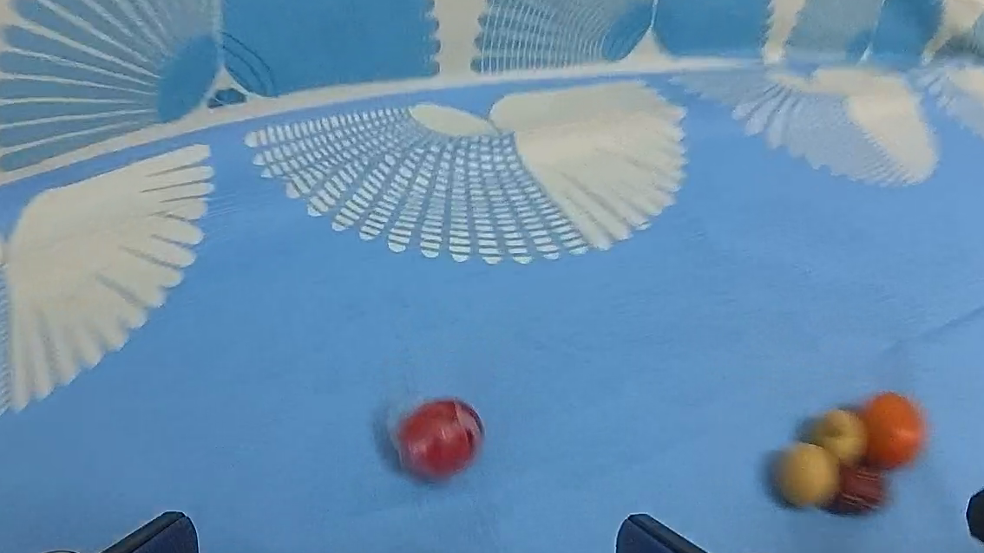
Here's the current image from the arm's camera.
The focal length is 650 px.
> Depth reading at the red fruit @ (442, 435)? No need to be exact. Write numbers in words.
Two hundred forty-two millimetres
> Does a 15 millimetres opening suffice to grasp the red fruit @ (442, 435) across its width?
Nope
